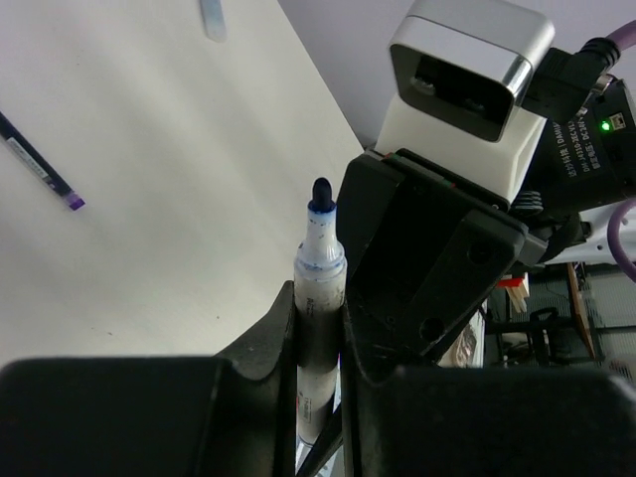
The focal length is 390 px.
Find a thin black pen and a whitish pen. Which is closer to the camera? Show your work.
Thin black pen: at (35, 164), depth ~ 25.8 cm
Whitish pen: at (318, 268), depth ~ 10.2 cm
Depths: 10.2 < 25.8
Closer: whitish pen
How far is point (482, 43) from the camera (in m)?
0.11
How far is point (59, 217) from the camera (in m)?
0.27
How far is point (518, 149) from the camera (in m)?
0.14
